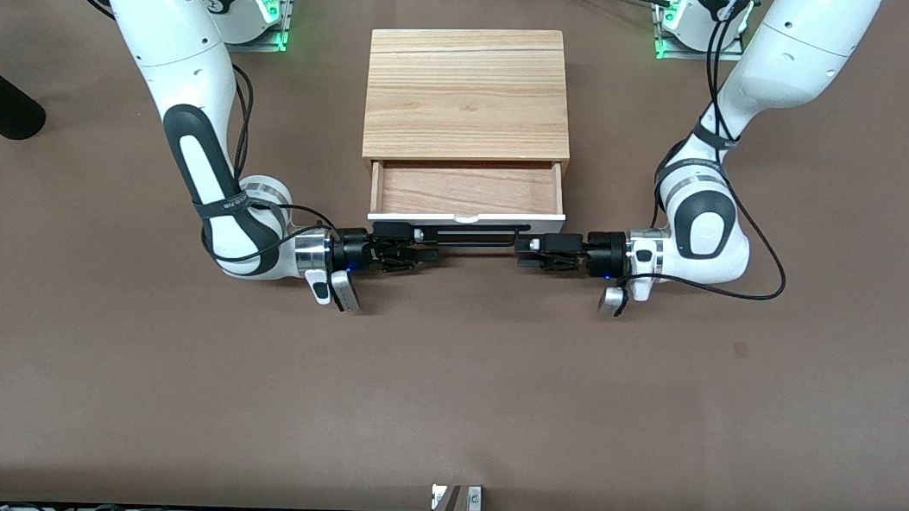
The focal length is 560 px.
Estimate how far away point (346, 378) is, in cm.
103.2
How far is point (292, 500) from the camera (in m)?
0.969
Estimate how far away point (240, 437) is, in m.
0.999
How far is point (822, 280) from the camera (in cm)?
108.7
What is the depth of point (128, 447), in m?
0.995
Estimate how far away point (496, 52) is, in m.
1.005
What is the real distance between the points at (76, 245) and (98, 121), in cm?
28.1
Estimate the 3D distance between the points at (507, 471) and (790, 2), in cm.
81.3
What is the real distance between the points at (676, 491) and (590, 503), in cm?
14.9
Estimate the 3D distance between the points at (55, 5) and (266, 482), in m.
1.181
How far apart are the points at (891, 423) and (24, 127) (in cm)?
179.2
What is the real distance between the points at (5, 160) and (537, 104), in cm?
111.2
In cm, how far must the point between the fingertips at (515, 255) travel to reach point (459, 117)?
25.5
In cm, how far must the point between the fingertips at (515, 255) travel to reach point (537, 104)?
26.5
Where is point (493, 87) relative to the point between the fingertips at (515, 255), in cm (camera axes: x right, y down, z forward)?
-3.4, -29.1, 5.4
